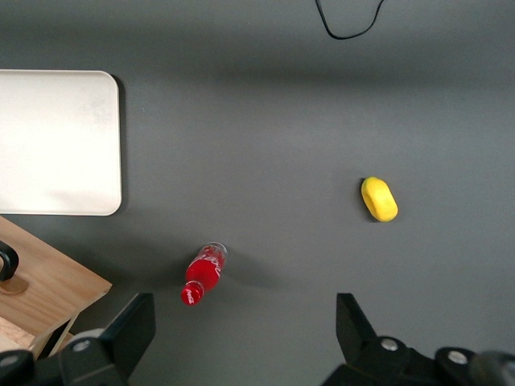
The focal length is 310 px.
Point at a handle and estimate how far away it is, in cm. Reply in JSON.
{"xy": [10, 256], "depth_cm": 33.1}
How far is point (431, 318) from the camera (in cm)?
61.5
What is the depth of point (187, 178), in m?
0.590
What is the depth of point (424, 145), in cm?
57.8
